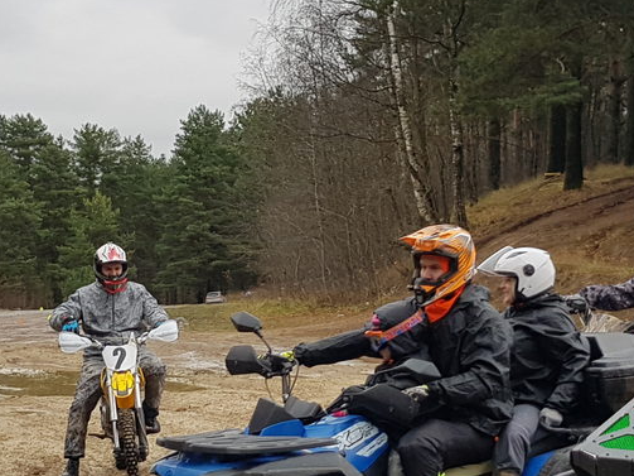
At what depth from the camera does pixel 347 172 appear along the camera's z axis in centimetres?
4610

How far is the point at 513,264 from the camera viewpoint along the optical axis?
7.69 m

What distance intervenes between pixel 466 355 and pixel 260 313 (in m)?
32.5

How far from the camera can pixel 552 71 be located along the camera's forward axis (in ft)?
112

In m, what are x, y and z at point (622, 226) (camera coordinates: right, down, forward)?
(7.20, -0.26, 32.65)

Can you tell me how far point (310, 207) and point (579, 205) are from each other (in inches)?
710

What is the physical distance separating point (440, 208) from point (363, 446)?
33278 millimetres

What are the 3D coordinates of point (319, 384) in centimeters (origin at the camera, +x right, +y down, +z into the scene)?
(4, 228, 2149)

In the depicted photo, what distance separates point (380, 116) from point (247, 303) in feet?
37.1

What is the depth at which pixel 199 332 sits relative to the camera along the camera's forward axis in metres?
33.9

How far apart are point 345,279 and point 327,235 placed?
6076 mm

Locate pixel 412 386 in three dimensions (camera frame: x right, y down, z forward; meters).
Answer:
(0.49, 0.76, 7.03)

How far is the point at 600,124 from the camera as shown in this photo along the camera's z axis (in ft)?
205

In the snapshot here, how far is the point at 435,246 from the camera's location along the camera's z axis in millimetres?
7400

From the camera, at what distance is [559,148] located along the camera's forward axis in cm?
4799

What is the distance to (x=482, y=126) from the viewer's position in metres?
51.0

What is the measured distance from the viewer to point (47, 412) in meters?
17.8

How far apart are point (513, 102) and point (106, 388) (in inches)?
780
